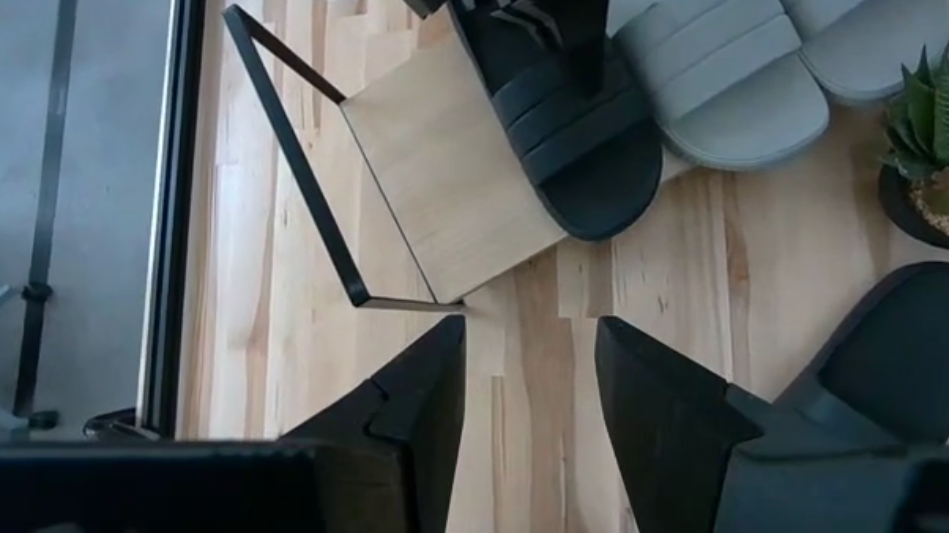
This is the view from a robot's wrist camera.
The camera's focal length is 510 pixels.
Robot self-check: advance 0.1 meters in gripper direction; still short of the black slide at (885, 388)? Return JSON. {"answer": true}
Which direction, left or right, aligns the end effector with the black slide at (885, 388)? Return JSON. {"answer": "right"}
